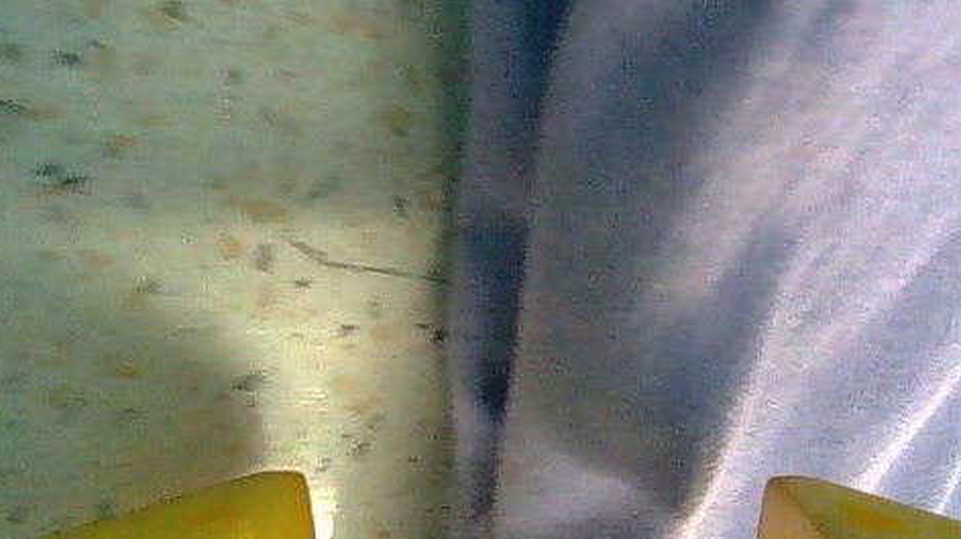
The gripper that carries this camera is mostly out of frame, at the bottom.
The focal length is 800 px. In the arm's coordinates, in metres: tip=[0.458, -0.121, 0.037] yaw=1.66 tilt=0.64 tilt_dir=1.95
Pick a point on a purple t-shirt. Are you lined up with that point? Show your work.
Purple t-shirt: at (829, 208)
Going straight down, the gripper lands at: (533, 517)
Gap right in the image ≈ 0.034 m
Gap up in the image ≈ 0.035 m
Image right, in the arm's axes = (cos(yaw), sin(yaw)) = (cos(1.66), sin(1.66)) = (-0.089, 0.996)
Image up, in the arm's axes = (-sin(yaw), cos(yaw)) = (-0.996, -0.089)
Move = gap right × image right + gap up × image up = 0.034 × (-0.089, 0.996) + 0.035 × (-0.996, -0.089) = (-0.038, 0.031) m
New position = tip + move = (0.458, -0.121) + (-0.038, 0.031) = (0.420, -0.090) m
Length of the move = √((-0.038)² + 0.031²) = 0.049 m
Lined up (within 0.02 m)? 0.049 ≥ 0.02, so no
